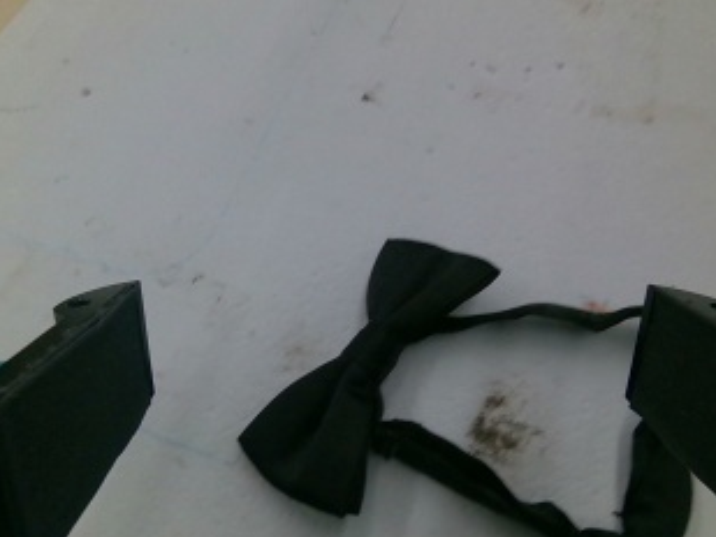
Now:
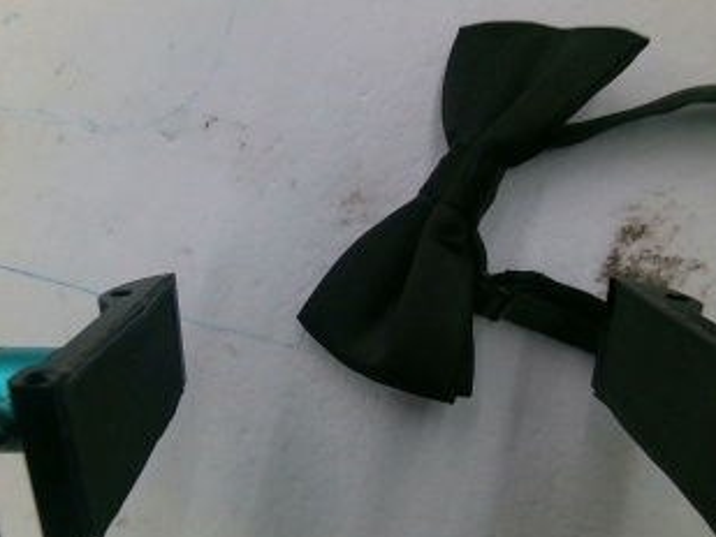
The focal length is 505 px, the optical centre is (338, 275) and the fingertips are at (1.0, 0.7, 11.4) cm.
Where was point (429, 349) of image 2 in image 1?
[333, 473]
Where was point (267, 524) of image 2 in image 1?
out of view
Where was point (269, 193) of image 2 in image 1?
[232, 338]
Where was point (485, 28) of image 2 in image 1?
[403, 243]
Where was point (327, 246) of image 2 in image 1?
[270, 385]
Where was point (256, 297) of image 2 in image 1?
[207, 419]
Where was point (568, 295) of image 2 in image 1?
[438, 444]
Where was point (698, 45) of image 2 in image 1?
[544, 275]
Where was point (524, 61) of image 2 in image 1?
[425, 270]
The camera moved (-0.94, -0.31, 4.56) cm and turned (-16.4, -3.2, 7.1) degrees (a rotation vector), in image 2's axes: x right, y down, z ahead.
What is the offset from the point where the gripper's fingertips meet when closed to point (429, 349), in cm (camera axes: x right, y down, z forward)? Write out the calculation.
Match in image 1: (333, 473)
Lens distortion: small
With the camera's turn undone = (333, 473) rotated by (16.4, 3.2, -7.1) degrees = (375, 317)
Parallax in x = 375 - 429 = -54 px
Pixels from centre = 375 - 338 = 37 px
Depth = (focal length * move right - pixels from centre * move ahead) / parallax = (505 * (-0.94) - 37 * 4.56) / (-54) = (-474.7 - 168.72) / (-54) = -643.42 / (-54) = 11.9 cm
Right of the camera = (x - centre x) * depth / focal length = (429 - 338) * 11.9 / 505 = 2.1 cm
Down from the camera = (y - centre y) * depth / focal length = (349 - 275) * 11.9 / 505 = 1.7 cm
Offset = (right, down, depth) - fingertips = (2.1, 1.7, 11.9) - (1.0, 0.7, 11.4) = (1.1, 1.0, 0.5) cm
Between the fingers? maybe
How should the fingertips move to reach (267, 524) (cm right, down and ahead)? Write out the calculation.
Match in image 1: out of view, so can't triangulate
Estimated depth ≈ 13.7 cm
Right of the camera = (x - centre x) * depth / focal length = (267 - 338) * 13.7 / 505 = -1.9 cm
Down from the camera = (y - centre y) * depth / focal length = (524 - 275) * 13.7 / 505 = 6.8 cm
Offset = (right, down, depth) - fingertips = (-1.9, 6.8, 13.7) - (1.0, 0.7, 11.4) = (-2.9, 6.1, 2.3) cm
Between the fingers? no
